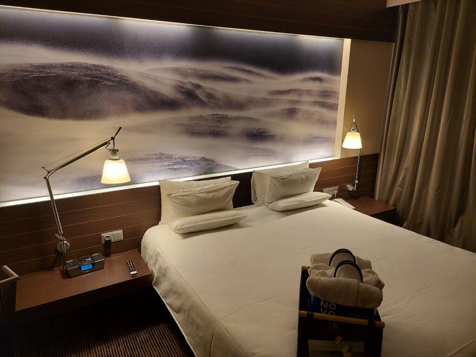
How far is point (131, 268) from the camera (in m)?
2.333
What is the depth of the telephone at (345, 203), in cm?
352.7
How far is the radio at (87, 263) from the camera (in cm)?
234.0
